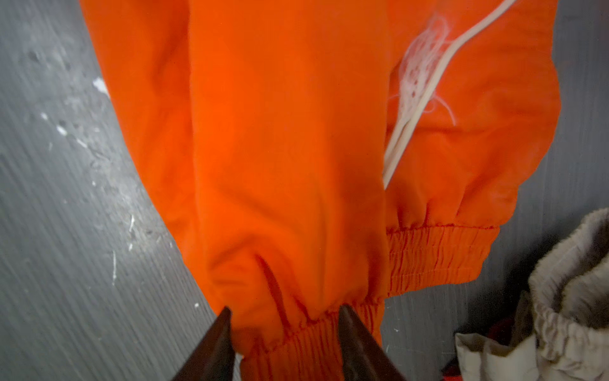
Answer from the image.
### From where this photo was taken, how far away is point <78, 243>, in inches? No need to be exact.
approx. 4 inches

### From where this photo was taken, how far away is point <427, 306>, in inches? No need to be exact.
approx. 7 inches

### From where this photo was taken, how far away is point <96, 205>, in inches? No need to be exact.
approx. 4 inches

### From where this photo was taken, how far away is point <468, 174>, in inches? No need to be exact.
approx. 6 inches

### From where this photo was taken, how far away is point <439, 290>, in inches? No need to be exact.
approx. 7 inches

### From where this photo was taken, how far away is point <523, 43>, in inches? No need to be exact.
approx. 5 inches

